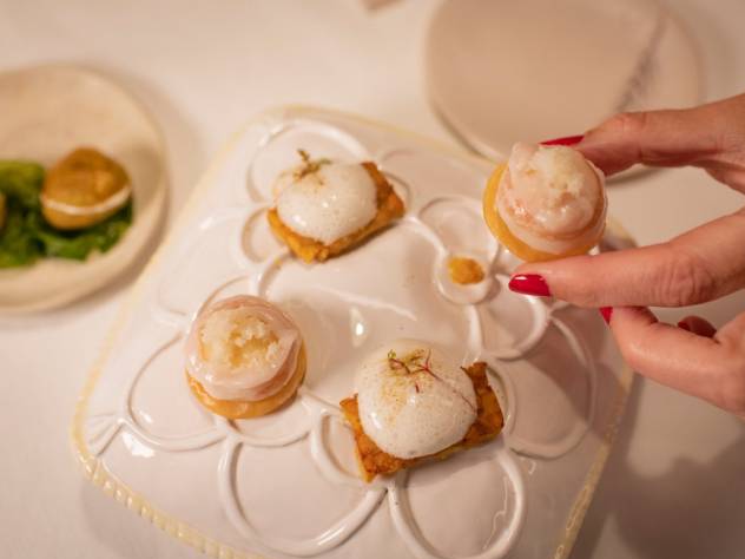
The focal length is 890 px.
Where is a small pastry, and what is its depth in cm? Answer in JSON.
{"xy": [417, 407], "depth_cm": 28.5}
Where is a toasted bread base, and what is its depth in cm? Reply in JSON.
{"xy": [470, 439], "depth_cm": 29.4}
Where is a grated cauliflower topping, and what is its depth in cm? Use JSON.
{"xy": [238, 340], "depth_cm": 28.6}
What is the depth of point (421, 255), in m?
0.32
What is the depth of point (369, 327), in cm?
31.2
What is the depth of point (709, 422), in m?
0.38
